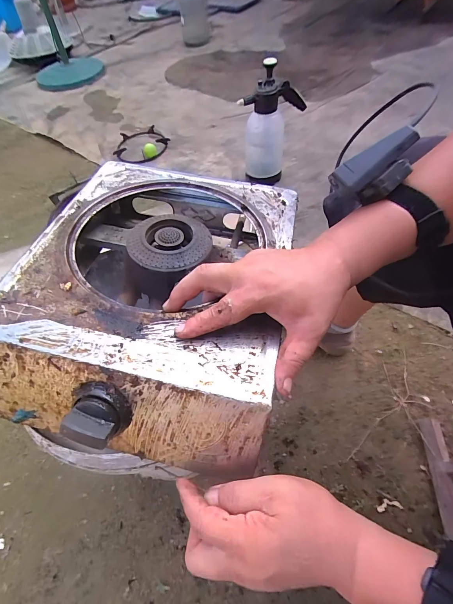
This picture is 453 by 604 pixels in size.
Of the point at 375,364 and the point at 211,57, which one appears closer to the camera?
the point at 375,364

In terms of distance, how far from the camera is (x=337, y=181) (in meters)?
0.29

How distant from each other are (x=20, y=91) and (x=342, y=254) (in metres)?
2.21

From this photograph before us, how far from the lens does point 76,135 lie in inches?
54.79

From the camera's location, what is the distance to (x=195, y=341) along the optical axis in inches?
10.79

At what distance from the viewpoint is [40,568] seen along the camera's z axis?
49.3 centimetres

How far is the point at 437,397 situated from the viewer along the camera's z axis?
66.2 cm

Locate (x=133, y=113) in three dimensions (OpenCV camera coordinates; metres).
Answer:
(-0.461, -0.911, 1.513)

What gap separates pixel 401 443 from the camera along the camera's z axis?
609 mm

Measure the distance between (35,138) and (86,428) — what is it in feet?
5.53

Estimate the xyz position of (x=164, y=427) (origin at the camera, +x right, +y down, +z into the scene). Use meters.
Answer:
(-0.056, 0.112, 0.257)

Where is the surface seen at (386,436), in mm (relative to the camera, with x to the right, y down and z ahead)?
(324, 277, 619)

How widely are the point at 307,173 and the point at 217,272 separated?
1.00m

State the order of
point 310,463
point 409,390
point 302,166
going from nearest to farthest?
point 310,463 < point 409,390 < point 302,166

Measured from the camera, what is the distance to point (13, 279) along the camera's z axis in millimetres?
304

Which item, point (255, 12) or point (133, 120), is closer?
point (133, 120)

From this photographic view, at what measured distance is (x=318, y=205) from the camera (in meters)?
1.02

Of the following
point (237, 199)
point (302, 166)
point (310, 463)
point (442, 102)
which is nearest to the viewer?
point (237, 199)

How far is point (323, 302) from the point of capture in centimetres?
26.2

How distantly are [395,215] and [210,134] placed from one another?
4.117 feet

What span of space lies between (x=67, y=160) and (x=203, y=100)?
0.67m

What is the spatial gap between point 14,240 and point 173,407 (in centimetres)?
112.8

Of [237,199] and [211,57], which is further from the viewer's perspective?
[211,57]
